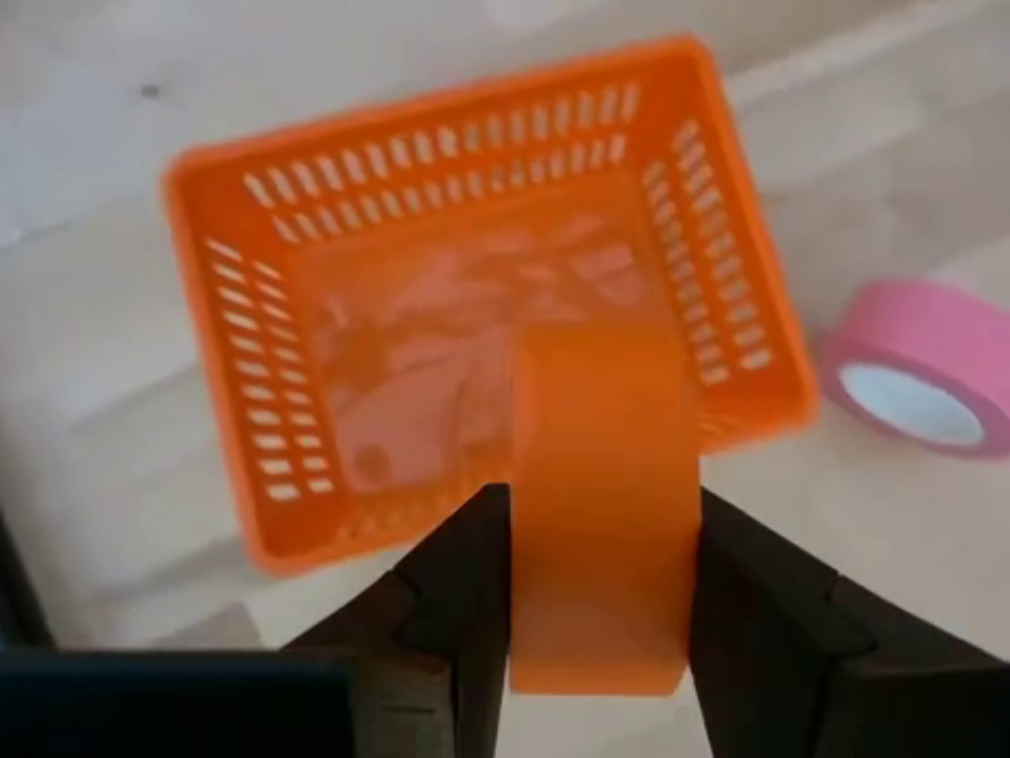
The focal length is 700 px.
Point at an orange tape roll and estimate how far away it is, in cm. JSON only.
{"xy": [608, 472], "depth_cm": 8.8}
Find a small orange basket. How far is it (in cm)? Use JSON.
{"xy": [464, 214], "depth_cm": 23.8}
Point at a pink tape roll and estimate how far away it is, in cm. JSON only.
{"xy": [937, 369], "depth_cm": 18.8}
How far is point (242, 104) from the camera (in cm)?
23.8
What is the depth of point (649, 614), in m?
0.092
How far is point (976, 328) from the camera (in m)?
0.188
